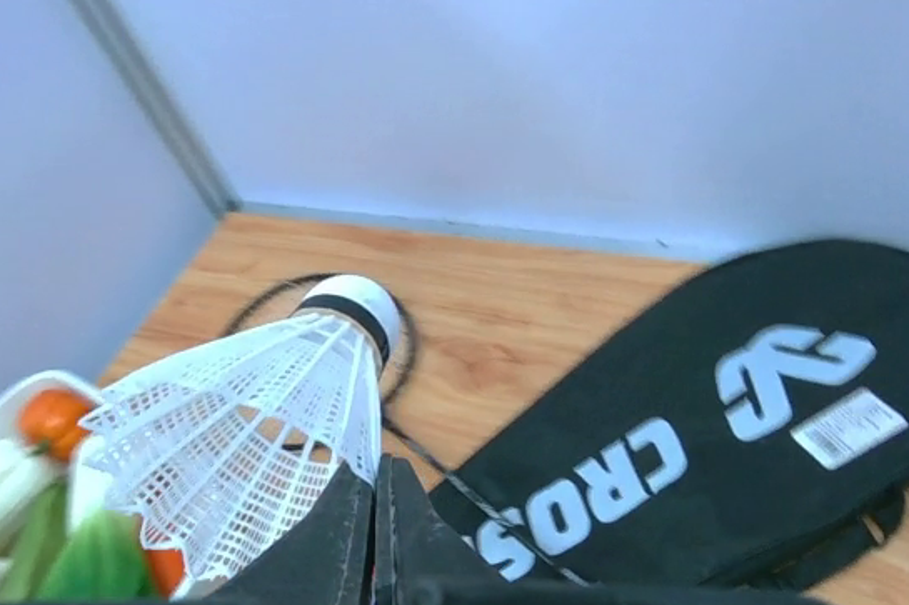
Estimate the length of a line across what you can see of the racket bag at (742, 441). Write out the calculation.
Actual size ≈ 23.8 cm
Endpoints: (636, 318), (847, 564)
Size in the image = √((847 − 636)² + (564 − 318)²) = 324 px
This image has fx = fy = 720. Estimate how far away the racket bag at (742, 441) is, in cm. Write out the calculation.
Depth = focal length × actual size / size in the image = 720 × 23.8 / 324 = 52.9 cm
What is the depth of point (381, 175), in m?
0.776
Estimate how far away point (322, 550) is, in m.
0.093
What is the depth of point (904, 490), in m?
0.451
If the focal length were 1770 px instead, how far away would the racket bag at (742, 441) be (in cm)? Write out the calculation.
Depth = focal length × actual size / size in the image = 1770 × 23.8 / 324 = 130.0 cm
